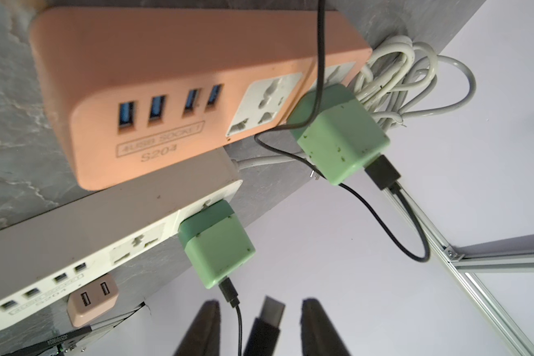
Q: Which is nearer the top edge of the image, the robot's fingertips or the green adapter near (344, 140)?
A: the green adapter near (344, 140)
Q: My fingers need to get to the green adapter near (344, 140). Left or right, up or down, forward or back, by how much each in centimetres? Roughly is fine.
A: right by 5, up by 3, forward by 6
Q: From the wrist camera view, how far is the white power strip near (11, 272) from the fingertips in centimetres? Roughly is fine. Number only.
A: 12
